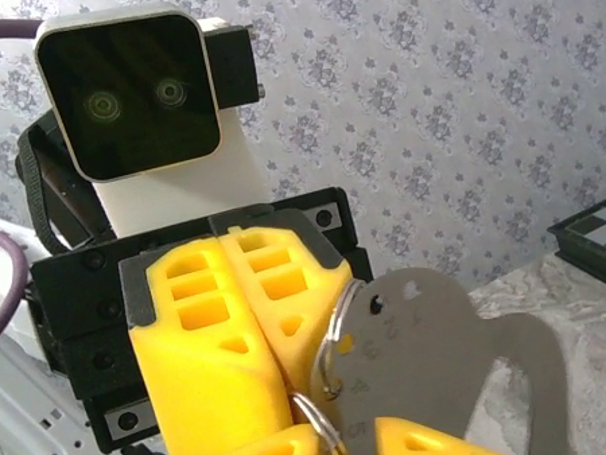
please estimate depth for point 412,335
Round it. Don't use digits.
Twelve centimetres.

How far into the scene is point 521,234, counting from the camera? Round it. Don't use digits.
Seventy-seven centimetres.

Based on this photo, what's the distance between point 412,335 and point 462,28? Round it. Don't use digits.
Sixty-six centimetres.

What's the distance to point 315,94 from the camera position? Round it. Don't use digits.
Seventy centimetres.

